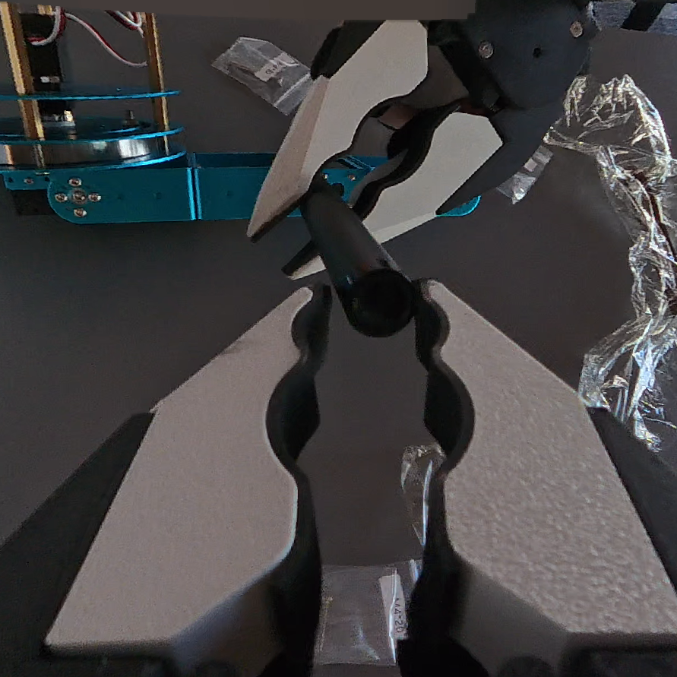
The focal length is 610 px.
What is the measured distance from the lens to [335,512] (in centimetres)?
29.4

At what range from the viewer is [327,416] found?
315 mm

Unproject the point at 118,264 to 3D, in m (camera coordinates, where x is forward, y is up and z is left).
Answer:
(0.335, 0.038, 0.114)

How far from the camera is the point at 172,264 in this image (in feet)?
1.116

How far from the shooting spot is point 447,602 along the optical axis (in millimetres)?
76

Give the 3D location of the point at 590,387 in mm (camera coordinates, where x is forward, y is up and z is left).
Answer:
(340, -29, -146)

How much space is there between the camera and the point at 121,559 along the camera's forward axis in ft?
0.241

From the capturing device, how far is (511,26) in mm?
232

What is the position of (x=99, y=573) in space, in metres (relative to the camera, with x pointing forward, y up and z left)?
(0.072, -0.027, 0.027)

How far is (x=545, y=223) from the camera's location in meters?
0.397

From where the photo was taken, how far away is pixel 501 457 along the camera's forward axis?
8.4 centimetres

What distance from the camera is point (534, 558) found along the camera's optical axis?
0.230ft
